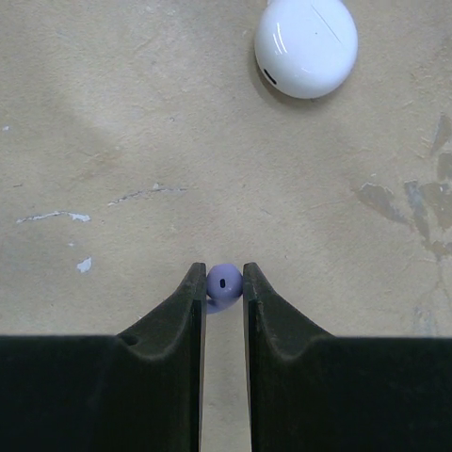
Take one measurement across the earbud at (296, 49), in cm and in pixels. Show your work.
Physical size: about 4.7 cm
Opposite edges: (255, 49), (357, 49)
Size in pixels = 357 - 255 = 102 px
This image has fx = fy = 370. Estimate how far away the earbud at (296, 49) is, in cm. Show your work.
Depth = focal length * physical size / size in pixels = 370 * 4.7 / 102 = 17.0 cm
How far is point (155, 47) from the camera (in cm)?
17.1
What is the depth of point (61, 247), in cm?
16.5
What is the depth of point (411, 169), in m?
0.201
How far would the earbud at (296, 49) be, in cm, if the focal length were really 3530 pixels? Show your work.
Depth = focal length * physical size / size in pixels = 3530 * 4.7 / 102 = 162.7 cm
